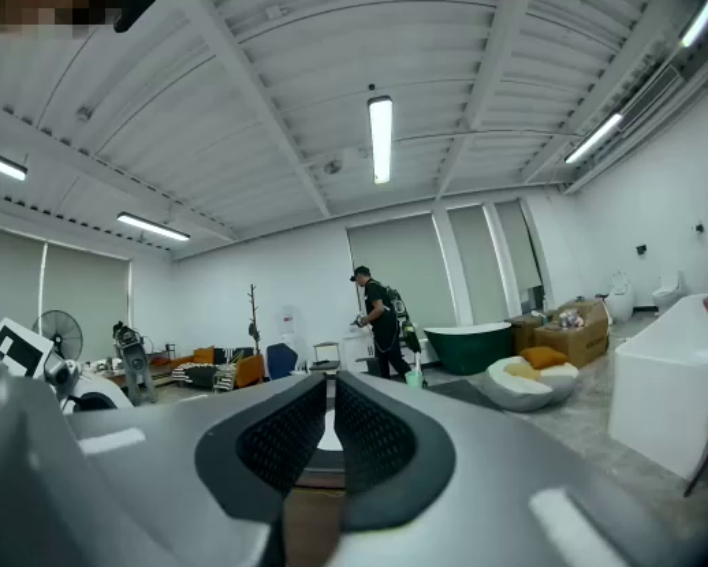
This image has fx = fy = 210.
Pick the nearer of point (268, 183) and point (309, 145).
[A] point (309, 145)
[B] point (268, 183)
A
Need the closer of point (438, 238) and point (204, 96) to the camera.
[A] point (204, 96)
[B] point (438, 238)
A
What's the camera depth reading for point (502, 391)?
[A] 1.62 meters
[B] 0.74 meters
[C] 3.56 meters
A
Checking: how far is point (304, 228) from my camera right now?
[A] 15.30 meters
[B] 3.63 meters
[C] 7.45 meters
B
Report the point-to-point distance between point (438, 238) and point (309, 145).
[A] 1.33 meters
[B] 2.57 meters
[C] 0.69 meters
B
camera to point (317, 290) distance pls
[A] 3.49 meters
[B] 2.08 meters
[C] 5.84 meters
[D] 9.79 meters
A
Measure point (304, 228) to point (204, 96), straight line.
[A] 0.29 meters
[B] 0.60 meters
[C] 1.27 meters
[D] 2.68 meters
D
